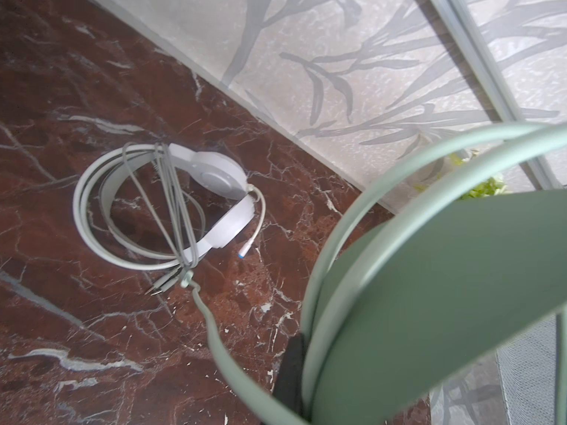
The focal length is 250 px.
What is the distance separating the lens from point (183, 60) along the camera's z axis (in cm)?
51.8

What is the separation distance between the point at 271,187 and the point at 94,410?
0.402m

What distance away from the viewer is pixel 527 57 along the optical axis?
0.391 metres

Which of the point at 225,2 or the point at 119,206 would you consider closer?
the point at 119,206

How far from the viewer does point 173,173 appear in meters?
0.381

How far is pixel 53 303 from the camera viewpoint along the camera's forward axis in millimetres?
326

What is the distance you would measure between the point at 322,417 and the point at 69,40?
563 millimetres

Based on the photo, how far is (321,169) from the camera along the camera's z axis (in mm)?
658

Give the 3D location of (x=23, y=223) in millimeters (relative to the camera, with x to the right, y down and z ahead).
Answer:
(-303, 12, 331)

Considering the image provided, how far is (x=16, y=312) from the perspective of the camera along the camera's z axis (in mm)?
309

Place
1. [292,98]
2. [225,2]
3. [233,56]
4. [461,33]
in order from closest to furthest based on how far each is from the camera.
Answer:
[461,33] < [225,2] < [233,56] < [292,98]

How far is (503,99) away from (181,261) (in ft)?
2.024

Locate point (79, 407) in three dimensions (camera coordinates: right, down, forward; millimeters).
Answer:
(-229, 206, 313)

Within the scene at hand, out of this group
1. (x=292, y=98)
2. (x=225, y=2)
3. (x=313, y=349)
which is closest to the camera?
(x=313, y=349)

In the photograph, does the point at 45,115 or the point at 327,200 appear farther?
the point at 327,200

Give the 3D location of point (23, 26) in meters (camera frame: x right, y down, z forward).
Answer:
(-0.357, -0.243, 0.388)

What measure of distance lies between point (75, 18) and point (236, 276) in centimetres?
46.1

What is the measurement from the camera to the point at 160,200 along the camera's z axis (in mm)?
420

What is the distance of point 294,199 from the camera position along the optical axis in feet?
1.890

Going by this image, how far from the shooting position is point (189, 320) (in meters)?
0.395

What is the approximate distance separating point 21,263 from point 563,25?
0.808 metres

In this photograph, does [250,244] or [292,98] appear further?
[292,98]

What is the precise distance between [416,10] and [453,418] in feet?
2.991
